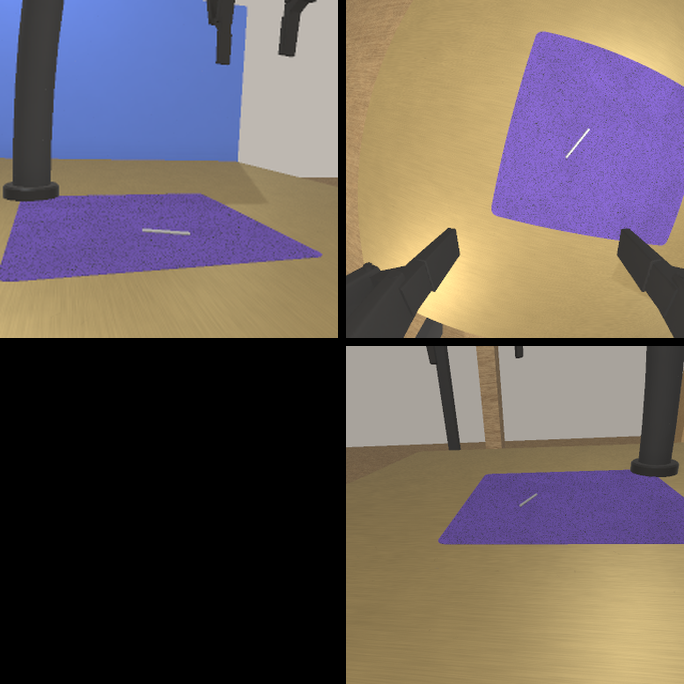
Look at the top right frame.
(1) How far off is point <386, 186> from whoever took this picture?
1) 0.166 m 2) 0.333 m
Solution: 2)
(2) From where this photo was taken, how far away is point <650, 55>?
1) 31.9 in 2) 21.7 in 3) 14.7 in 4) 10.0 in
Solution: 4)
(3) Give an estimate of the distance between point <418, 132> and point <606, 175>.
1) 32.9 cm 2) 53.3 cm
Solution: 1)
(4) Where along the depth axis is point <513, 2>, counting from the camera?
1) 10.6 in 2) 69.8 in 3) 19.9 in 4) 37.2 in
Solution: 1)
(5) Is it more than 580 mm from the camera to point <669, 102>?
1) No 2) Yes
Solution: 1)
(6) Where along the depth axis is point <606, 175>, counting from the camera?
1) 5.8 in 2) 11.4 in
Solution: 2)
